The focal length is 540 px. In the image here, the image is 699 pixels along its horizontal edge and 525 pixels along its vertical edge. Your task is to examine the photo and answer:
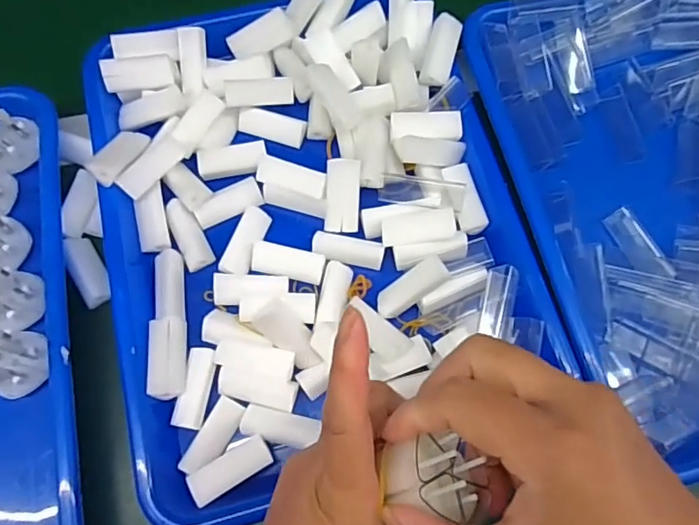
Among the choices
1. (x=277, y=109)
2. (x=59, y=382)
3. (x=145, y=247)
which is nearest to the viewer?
(x=59, y=382)

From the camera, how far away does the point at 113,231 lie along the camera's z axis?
0.329 m

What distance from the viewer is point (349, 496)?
0.201 meters

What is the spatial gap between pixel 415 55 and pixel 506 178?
111mm

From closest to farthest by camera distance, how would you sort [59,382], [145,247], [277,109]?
[59,382] < [145,247] < [277,109]

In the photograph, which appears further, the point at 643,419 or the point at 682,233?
the point at 682,233

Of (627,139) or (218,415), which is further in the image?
(627,139)

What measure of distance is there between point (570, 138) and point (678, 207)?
3.33 inches

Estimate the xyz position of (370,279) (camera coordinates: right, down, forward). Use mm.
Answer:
(14, 11, 348)

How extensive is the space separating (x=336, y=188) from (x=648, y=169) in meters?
0.219

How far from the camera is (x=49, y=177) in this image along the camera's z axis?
13.48 inches

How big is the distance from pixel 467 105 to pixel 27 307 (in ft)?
1.014

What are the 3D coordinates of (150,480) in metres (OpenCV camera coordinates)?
(-0.105, 0.115, 0.281)

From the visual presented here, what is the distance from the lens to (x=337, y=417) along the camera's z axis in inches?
7.73

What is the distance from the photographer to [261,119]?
1.235 ft

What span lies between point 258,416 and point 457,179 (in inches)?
7.65

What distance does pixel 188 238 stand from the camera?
34.8cm

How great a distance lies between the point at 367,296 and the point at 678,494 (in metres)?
0.195

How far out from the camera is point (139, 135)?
0.355m

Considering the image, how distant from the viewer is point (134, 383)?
11.79 inches

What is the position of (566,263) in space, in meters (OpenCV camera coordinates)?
(0.132, 0.001, 0.330)

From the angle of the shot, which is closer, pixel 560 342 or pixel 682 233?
pixel 560 342

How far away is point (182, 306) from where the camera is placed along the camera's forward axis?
0.333 metres
